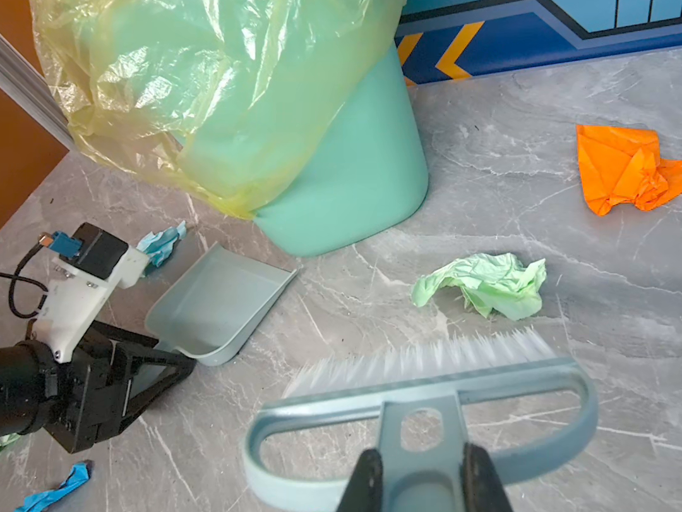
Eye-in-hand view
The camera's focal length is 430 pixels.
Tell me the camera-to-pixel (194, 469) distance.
38.8 centimeters

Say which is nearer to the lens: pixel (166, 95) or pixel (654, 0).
pixel (166, 95)

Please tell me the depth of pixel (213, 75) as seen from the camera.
25.7 centimeters

